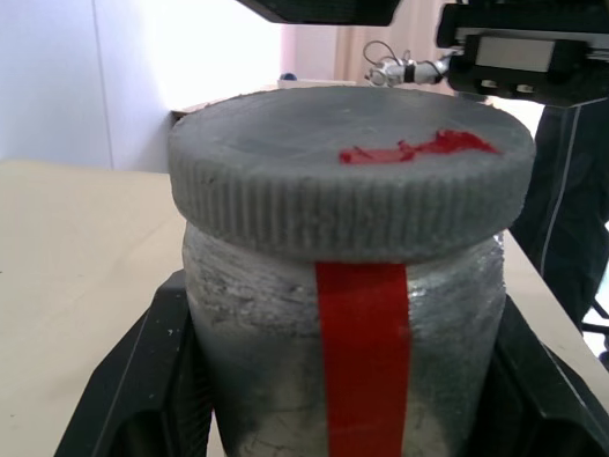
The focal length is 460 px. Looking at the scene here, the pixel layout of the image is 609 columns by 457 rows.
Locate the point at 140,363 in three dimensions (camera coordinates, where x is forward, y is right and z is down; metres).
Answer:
(0.062, -0.023, 0.019)

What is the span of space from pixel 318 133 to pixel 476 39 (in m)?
0.08

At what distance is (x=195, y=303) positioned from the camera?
0.215 ft

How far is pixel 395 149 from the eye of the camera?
2.31 inches

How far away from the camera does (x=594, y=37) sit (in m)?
0.10

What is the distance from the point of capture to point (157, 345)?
0.07m

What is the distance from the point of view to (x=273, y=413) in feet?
0.20

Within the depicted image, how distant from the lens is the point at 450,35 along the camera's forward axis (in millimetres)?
125

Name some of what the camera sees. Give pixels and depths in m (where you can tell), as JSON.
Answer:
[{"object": "jar", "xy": [351, 351], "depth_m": 0.057}, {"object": "lid", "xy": [351, 170]}]

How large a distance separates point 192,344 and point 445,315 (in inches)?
1.46

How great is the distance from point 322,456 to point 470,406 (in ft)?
0.07

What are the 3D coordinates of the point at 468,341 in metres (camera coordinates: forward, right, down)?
(0.061, 0.022, 0.015)

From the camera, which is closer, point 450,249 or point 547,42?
point 450,249

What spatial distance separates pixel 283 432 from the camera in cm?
6.3

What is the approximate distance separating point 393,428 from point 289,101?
0.05 meters

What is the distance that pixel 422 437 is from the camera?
2.46 inches

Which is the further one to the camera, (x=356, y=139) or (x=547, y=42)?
(x=547, y=42)

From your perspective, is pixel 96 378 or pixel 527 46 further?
pixel 527 46
